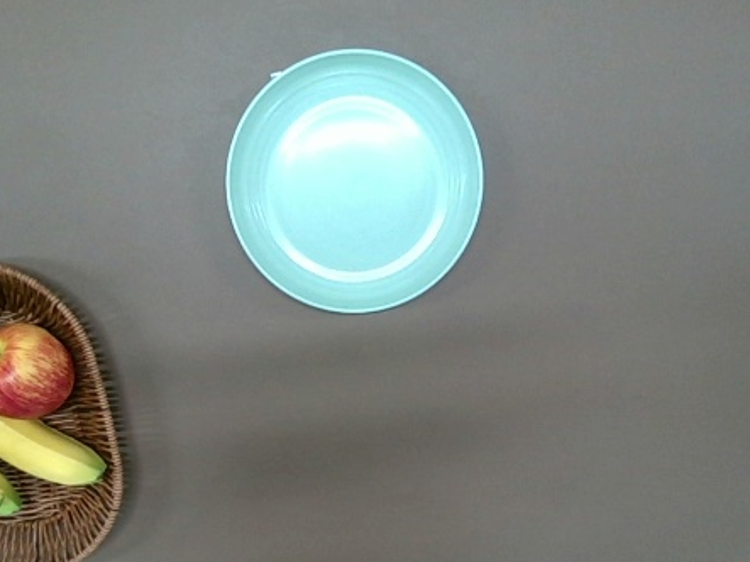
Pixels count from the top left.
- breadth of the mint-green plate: 20 centimetres
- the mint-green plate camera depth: 52 centimetres
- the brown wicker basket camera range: 58 centimetres
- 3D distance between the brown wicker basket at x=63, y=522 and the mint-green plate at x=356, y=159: 40 centimetres
